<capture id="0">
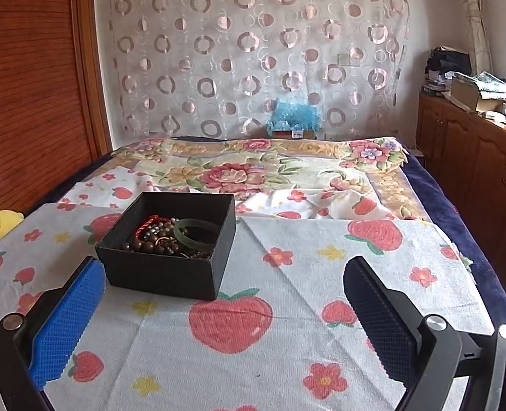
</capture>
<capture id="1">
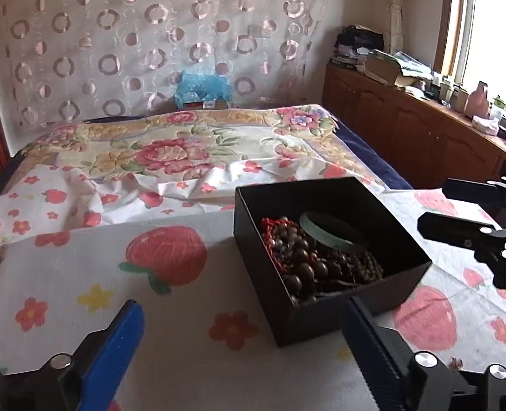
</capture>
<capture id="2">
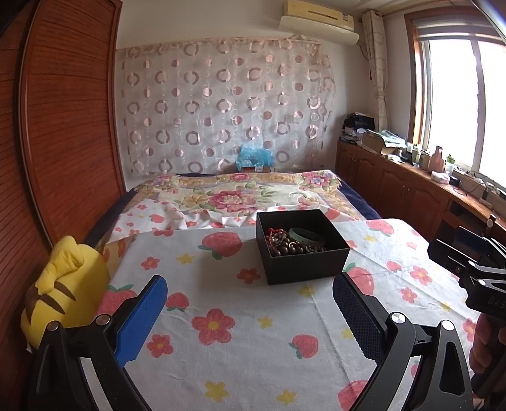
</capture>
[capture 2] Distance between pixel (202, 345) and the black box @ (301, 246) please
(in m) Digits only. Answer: 0.22
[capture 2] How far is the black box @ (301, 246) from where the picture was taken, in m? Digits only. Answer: 0.33
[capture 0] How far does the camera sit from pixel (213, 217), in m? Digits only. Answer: 0.37
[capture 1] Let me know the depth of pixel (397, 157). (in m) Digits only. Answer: 1.56
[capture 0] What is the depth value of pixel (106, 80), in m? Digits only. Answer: 2.01
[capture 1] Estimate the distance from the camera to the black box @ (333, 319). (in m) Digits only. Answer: 0.18
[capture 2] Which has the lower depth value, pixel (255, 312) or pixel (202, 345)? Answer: pixel (202, 345)
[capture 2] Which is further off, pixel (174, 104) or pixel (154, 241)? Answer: pixel (174, 104)
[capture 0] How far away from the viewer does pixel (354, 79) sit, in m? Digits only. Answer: 1.86
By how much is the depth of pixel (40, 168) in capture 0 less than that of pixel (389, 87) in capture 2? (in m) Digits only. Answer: 0.64
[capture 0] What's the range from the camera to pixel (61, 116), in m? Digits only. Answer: 1.04
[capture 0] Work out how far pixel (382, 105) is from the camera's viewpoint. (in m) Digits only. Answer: 1.92
